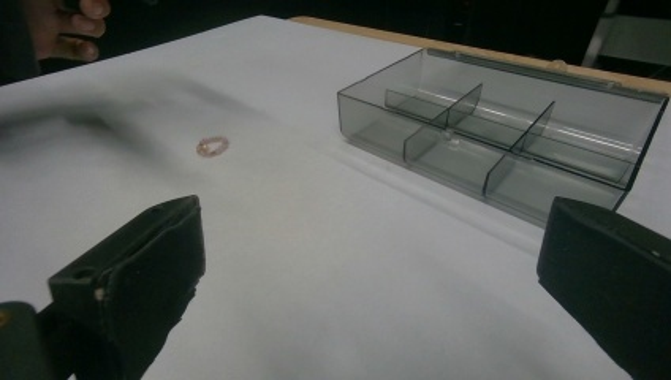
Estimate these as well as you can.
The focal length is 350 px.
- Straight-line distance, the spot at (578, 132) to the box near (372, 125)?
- 16.4 cm
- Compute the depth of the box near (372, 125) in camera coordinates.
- 25.0 cm
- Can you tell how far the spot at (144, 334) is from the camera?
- 6.0 cm
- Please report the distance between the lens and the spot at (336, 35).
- 51.4 cm
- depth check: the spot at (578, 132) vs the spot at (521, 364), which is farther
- the spot at (578, 132)
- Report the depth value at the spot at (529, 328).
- 15.6 cm
